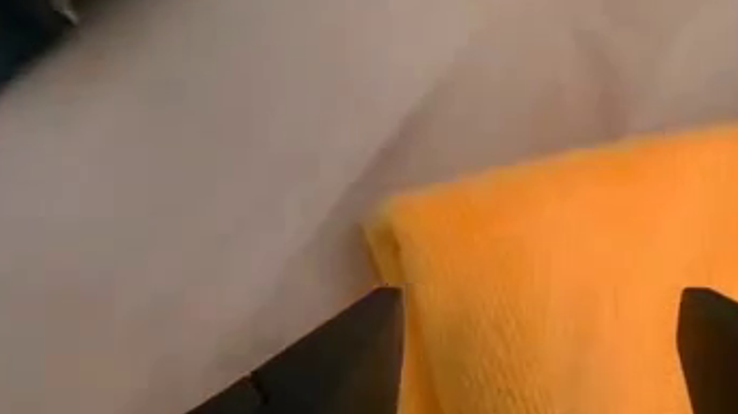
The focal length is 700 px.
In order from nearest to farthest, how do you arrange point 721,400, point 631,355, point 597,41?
point 721,400 → point 631,355 → point 597,41

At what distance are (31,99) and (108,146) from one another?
0.014 metres

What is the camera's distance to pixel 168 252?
0.131 m

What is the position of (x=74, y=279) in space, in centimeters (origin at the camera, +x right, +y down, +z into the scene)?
(-4.8, 1.2, 12.6)

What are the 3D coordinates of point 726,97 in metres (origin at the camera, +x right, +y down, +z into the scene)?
(0.101, -0.031, 0.185)

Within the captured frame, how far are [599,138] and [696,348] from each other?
0.269 feet

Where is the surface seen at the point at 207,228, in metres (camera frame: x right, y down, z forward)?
(-0.029, 0.004, 0.134)

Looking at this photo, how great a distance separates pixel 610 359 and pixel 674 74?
85 mm

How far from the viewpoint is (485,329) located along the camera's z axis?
0.134 m

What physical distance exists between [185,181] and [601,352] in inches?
3.52

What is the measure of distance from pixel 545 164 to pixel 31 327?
10.1 centimetres

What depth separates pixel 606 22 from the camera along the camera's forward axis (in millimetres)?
175

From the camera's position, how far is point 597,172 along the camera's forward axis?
5.99 inches

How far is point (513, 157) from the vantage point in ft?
0.518

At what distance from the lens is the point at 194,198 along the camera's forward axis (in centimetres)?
13.4

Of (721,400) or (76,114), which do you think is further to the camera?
(76,114)

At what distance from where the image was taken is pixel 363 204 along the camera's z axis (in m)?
0.144

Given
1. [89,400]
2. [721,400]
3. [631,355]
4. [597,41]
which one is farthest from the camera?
[597,41]

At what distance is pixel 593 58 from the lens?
0.562 ft

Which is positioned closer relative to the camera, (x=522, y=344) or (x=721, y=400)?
(x=721, y=400)

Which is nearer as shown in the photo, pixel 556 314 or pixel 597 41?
pixel 556 314

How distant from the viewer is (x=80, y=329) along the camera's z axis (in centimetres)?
12.4

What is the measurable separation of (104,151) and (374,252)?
0.169ft
